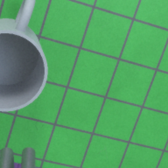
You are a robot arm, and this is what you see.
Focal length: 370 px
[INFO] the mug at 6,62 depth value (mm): 417
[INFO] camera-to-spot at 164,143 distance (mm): 496
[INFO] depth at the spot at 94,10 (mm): 423
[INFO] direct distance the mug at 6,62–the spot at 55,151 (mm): 134
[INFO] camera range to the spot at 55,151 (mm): 469
